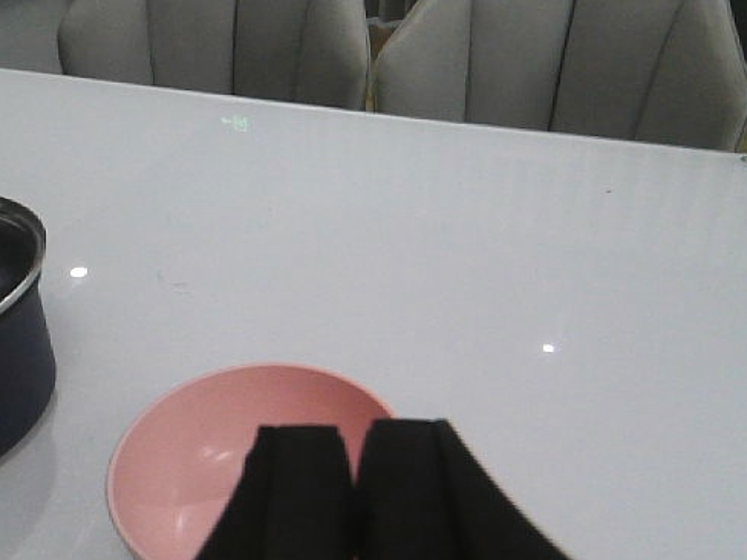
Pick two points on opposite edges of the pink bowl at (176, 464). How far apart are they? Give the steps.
Actual size ≈ 12.9 cm
Edge pixels: (116, 522), (341, 378)
Size in the image = √((341 - 116)² + (522 - 378)²) = 267 px
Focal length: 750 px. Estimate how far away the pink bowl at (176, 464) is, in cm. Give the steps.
Distance from the camera = focal length · actual size / size in the image = 750 · 12.9 / 267 = 36.2 cm
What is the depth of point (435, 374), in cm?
47.4
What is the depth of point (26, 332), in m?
0.401
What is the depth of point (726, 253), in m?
0.601
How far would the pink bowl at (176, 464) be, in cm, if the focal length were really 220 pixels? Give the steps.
Distance from the camera = focal length · actual size / size in the image = 220 · 12.9 / 267 = 10.6 cm
